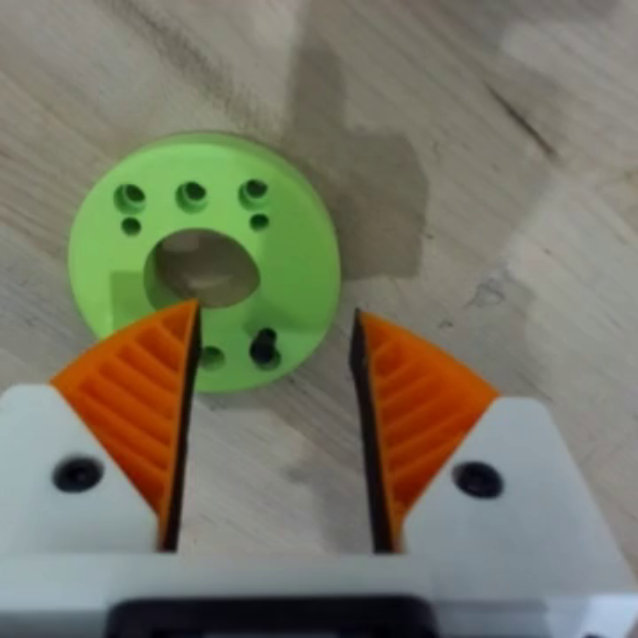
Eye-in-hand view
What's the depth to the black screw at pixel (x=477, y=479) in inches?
3.7 inches
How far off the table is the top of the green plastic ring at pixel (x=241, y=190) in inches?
0.8 inches
